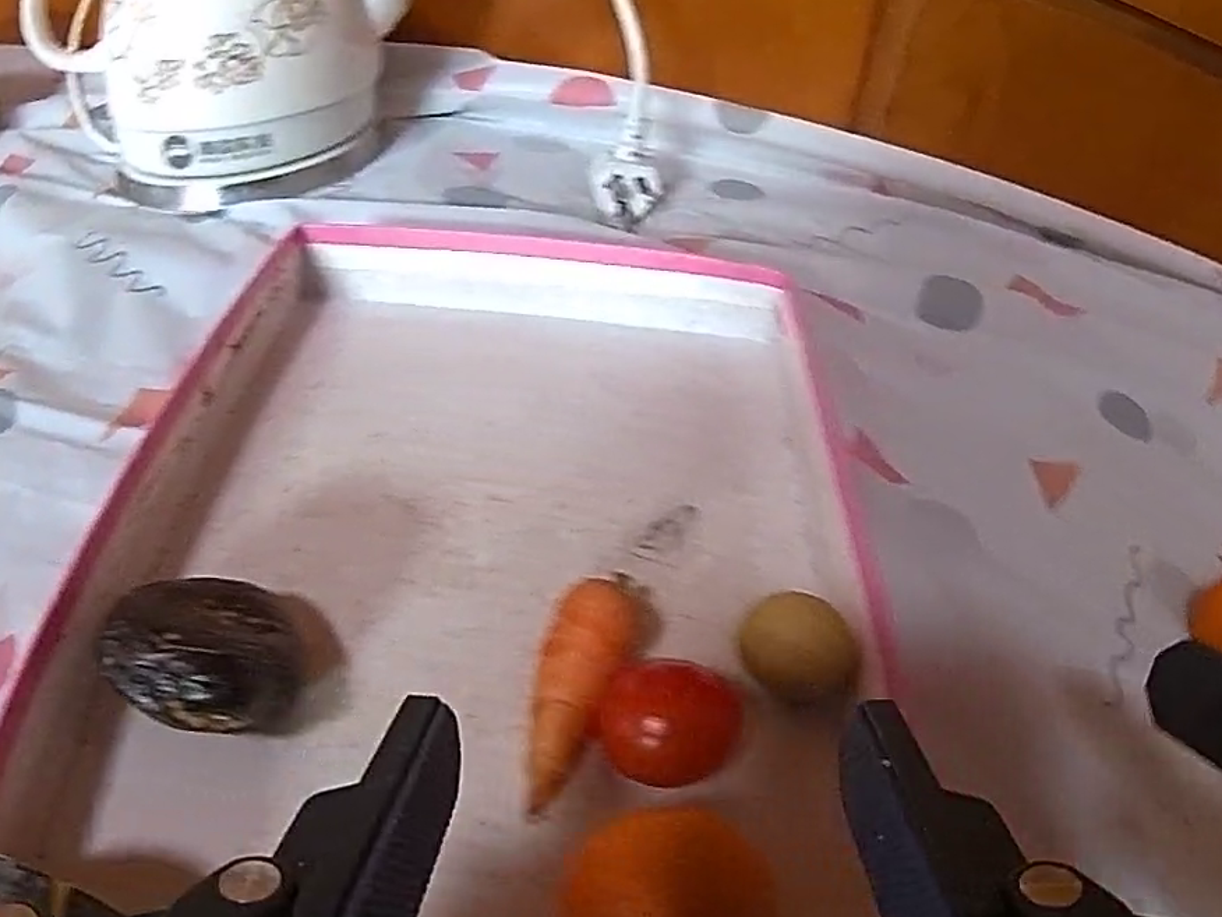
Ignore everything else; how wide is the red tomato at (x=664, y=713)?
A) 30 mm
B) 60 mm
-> A
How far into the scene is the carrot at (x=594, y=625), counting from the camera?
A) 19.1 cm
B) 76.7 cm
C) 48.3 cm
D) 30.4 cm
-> A
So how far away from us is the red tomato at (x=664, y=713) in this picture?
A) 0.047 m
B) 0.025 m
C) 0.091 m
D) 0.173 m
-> D
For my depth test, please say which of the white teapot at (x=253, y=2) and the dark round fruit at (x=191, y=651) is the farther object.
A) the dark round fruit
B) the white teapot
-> B
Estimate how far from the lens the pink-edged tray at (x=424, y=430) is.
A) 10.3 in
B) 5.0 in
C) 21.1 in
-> A
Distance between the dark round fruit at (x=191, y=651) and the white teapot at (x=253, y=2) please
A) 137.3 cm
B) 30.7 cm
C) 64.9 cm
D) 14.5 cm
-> B
